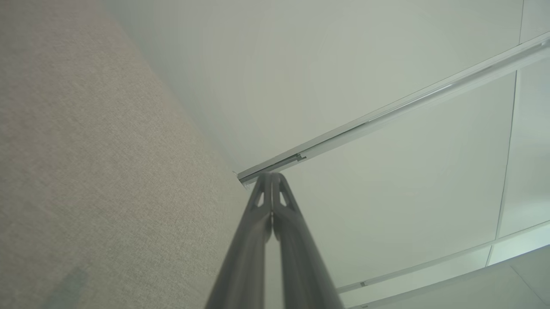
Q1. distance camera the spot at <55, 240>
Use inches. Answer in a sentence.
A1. The distance between the camera and the spot at <55, 240> comes out to 5.1 inches.

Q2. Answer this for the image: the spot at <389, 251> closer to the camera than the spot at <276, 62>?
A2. No.

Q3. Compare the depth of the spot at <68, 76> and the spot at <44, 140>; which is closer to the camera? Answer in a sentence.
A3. Out of the spot at <68, 76> and the spot at <44, 140>, closest to the camera is the spot at <44, 140>.

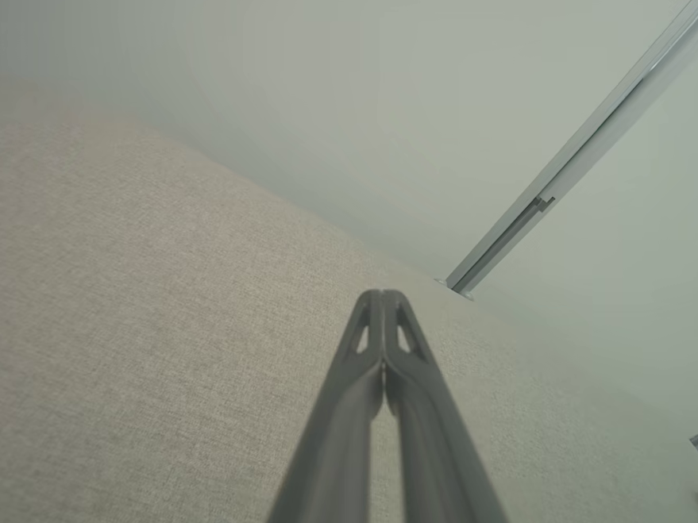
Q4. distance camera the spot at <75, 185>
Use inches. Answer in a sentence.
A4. The distance between the camera and the spot at <75, 185> comes out to 11.4 inches.

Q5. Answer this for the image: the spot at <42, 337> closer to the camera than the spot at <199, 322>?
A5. Yes.

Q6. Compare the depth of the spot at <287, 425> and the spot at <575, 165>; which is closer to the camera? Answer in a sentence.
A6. Out of the spot at <287, 425> and the spot at <575, 165>, closest to the camera is the spot at <287, 425>.

